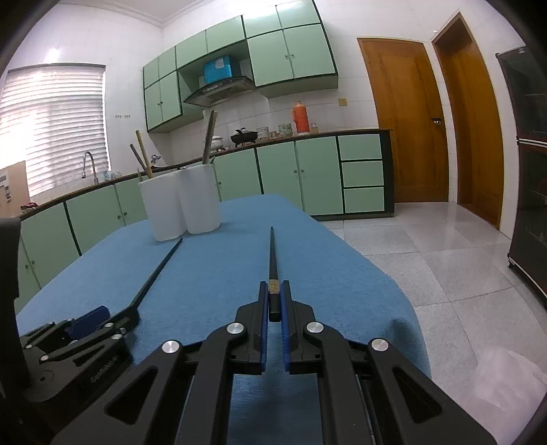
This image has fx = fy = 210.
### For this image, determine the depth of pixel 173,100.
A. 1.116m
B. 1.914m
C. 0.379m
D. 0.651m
B.

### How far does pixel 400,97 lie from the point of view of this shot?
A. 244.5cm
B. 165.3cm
B.

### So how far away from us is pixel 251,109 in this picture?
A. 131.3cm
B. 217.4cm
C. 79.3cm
B.

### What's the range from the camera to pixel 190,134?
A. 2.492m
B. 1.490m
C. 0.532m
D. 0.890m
A.

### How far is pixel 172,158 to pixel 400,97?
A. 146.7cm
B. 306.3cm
B.

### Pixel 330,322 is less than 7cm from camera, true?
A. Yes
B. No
B.

